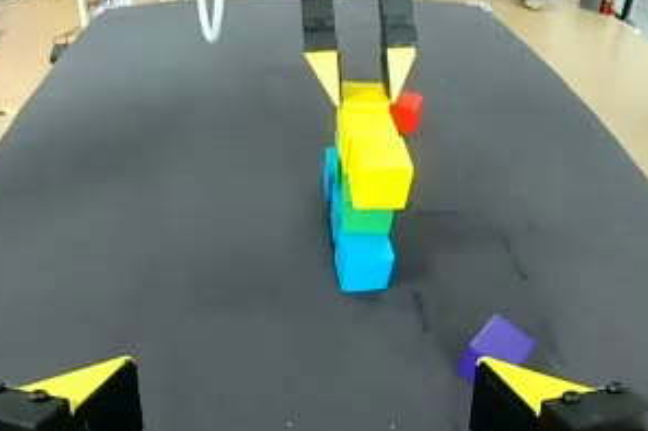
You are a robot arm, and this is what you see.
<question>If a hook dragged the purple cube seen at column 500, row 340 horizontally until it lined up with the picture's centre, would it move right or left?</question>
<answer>left</answer>
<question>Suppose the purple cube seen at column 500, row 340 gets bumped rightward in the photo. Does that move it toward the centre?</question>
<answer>no</answer>
